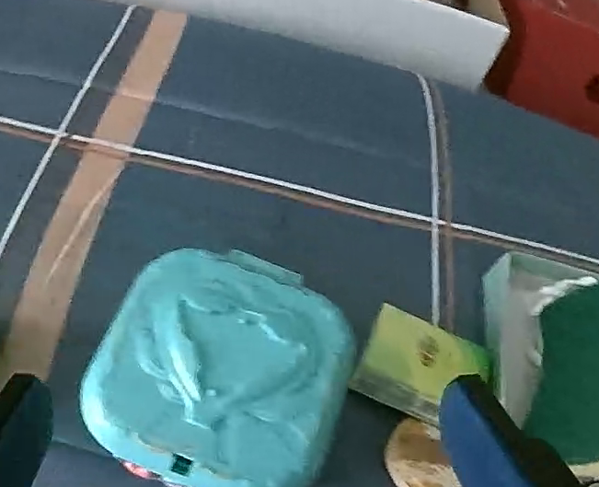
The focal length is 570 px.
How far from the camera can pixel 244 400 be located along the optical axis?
17.7 cm

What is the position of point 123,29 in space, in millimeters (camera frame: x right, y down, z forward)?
(-129, -160, 386)

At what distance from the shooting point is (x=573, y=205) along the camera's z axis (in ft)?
1.315

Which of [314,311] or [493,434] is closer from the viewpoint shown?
[493,434]

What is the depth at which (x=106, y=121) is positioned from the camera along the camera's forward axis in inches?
13.02

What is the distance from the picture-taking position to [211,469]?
0.544 feet

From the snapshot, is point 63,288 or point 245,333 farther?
point 63,288

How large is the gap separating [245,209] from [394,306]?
0.329 feet

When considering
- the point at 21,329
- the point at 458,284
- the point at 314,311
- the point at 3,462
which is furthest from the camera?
the point at 458,284

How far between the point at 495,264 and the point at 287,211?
0.413ft

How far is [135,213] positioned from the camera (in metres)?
0.301

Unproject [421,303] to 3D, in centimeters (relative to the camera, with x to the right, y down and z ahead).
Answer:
(7.0, 3.4, 31.7)

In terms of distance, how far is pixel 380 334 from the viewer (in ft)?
0.886

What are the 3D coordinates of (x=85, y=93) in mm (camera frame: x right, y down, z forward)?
(-138, -98, 339)

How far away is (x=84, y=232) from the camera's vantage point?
0.286 metres

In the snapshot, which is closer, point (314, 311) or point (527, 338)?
point (314, 311)

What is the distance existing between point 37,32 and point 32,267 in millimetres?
202

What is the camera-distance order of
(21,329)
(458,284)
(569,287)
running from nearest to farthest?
(21,329)
(569,287)
(458,284)

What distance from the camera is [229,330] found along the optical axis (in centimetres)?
18.8

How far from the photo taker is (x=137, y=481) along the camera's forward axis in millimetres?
228

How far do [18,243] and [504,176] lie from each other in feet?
1.076

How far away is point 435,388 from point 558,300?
0.099 metres

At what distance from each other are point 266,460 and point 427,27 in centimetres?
39.9
